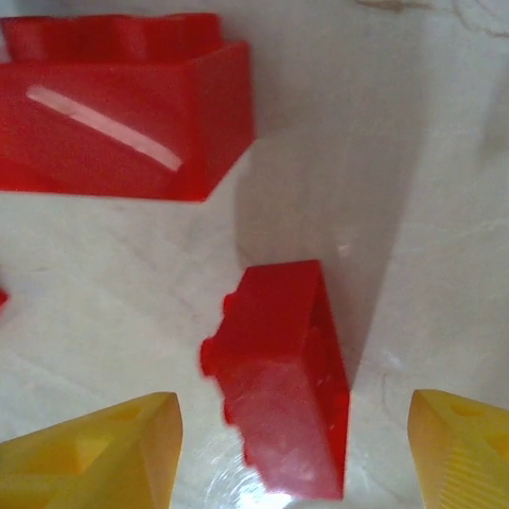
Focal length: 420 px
### How much must you move, and which ways, to put your fingers on the red lego located at column 274, row 361? Roughly is fine. Don't use digits.
Left by zero centimetres, then up by two centimetres, then back by one centimetre

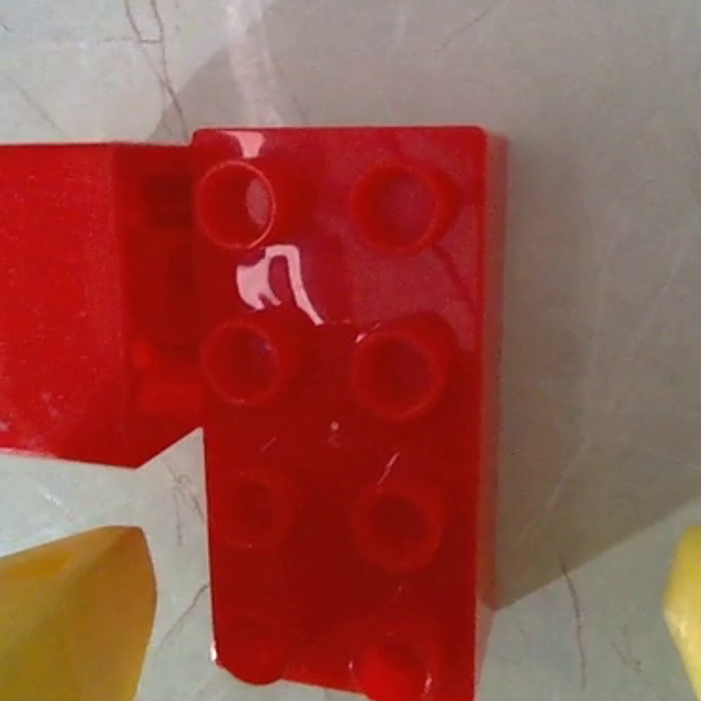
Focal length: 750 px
### How much must you move, and which ways, to put your fingers on the small red lego located at column 285, row 290? Roughly is fine. Don't use digits.
Left by one centimetre, then up by four centimetres, then back by zero centimetres

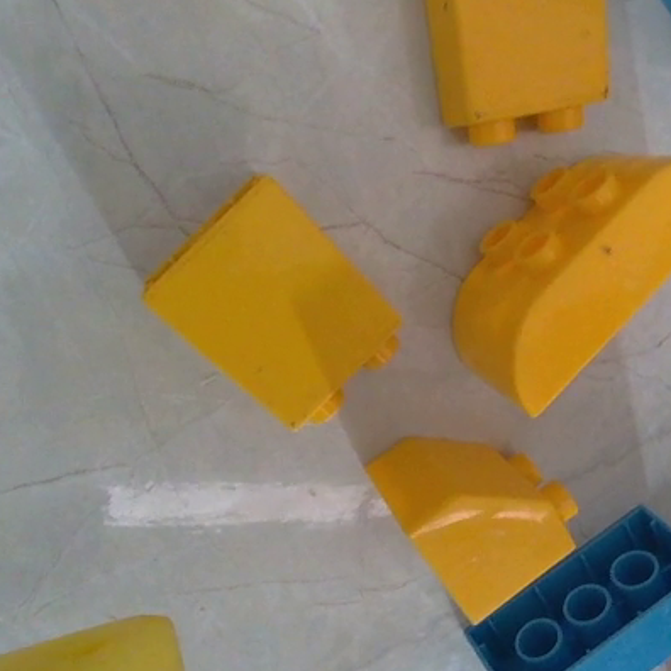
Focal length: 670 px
### How much must you move, and which ways, to put your fingers on the yellow brick located at column 260, row 290? Roughly is fine. Don't use digits.
Left by three centimetres, then up by four centimetres, then forward by five centimetres

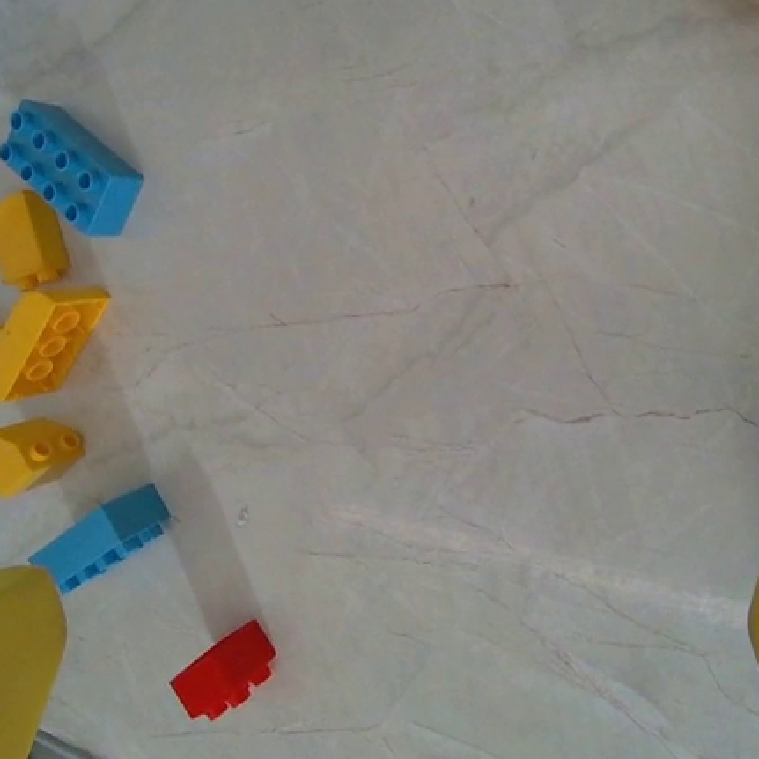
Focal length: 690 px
### How much must you move, and which ways, to put your fingers on the blue lego located at column 51, row 150? Roughly is fine. Don't use digits.
Left by fifteen centimetres, then up by one centimetre, then forward by twenty-four centimetres

